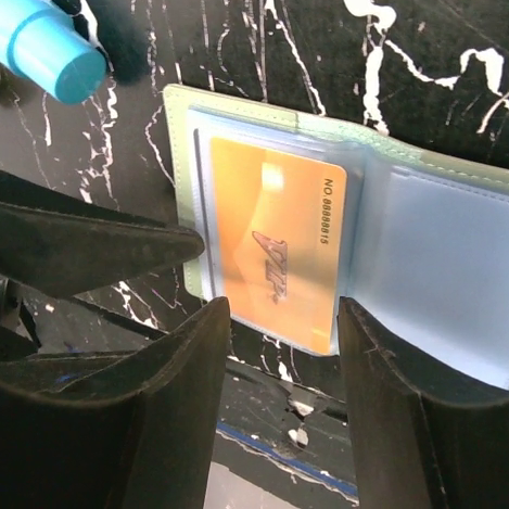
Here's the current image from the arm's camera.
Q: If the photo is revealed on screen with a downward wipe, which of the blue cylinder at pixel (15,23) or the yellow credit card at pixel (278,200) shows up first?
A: The blue cylinder.
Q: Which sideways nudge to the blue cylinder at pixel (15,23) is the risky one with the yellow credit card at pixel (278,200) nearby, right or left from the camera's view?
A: Right.
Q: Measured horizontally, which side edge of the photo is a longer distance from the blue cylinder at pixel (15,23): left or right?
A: Right.
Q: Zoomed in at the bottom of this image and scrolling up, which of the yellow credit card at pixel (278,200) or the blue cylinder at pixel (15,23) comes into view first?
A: The yellow credit card.
